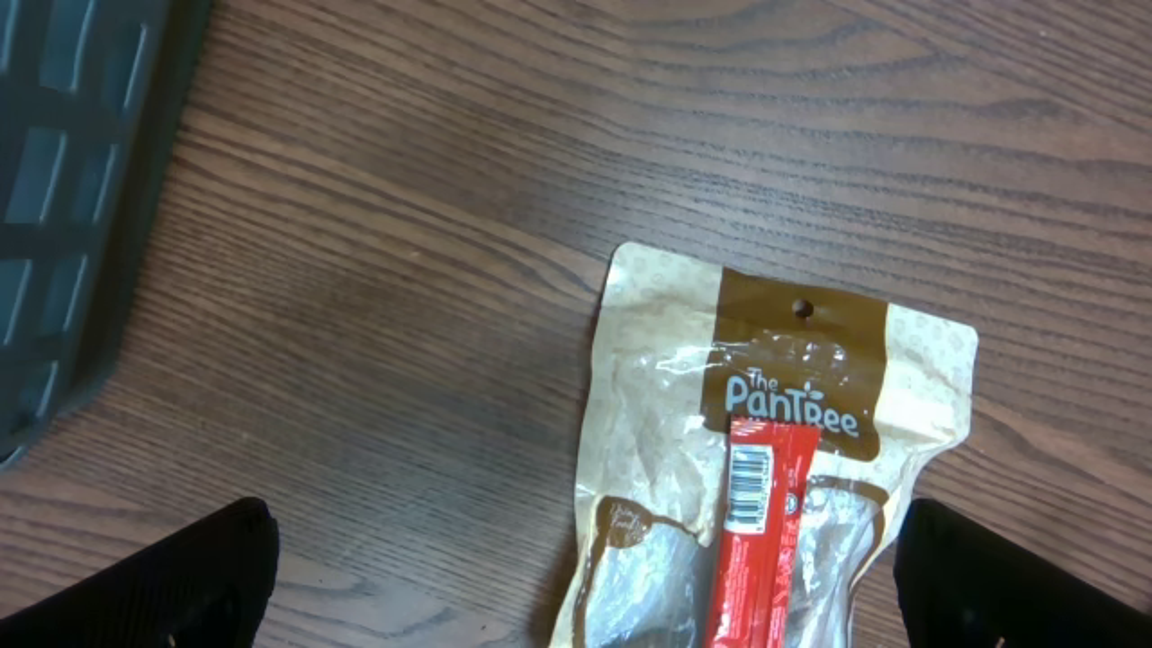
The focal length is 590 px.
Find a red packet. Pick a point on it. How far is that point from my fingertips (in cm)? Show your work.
Where the fingertips would meet: at (571, 532), depth ≈ 9.5 cm
Red packet: at (769, 447), depth ≈ 21.3 cm
Forward = object depth - fingertip depth = 21.3 - 9.5 = 11.8 cm
Right of the fingertips ≈ 7.1 cm
Down from the fingertips ≈ 1.1 cm
Distance = sqrt(forward^2 + right^2 + down^2) = sqrt(11.8^2 + 7.1^2 + 1.1^2) = 13.8 cm
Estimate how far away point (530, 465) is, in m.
0.243
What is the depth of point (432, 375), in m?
0.237
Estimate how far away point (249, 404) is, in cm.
23.7
